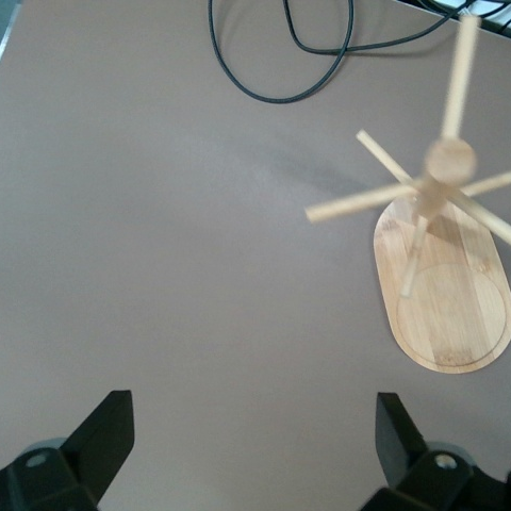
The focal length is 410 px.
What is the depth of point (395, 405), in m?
0.137
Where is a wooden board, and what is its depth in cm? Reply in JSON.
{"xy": [455, 324], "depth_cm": 47.5}
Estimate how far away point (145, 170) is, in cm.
59.5
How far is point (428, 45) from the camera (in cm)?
49.3
